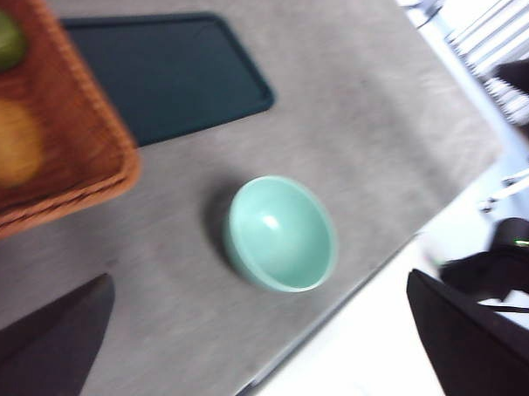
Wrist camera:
Estimate how much forward motion is left before the fingertips draw level with the green fruit. [m] A rough figure will do.

0.24 m.

Going by the picture from the wrist, should the gripper shift up or shift down to point at the green fruit?

Up.

fingertips to the bowl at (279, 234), forward component along the tool axis only in m? A rough figure will do.

0.29 m.

left/right distance from the fingertips to the bowl
[m] A rough figure will do.

0.02 m right.

How far must I translate sideways so my jaws align with the green fruit in m? A rough figure will do.

0.21 m left.

